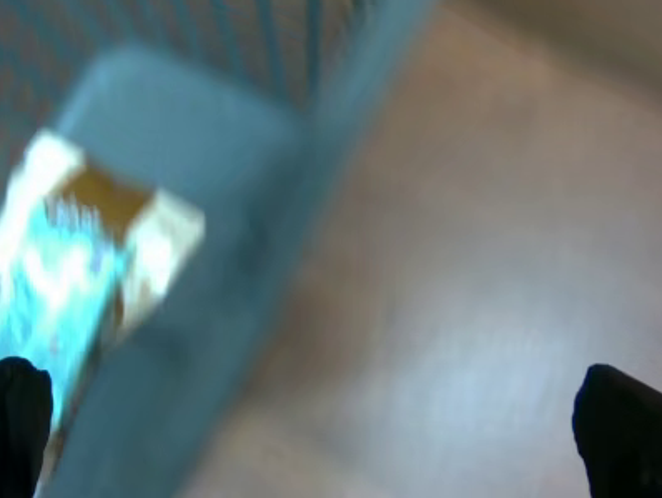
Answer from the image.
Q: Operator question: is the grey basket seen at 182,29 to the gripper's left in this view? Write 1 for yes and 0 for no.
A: 1
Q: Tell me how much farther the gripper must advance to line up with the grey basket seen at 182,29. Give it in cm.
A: 32.9 cm.
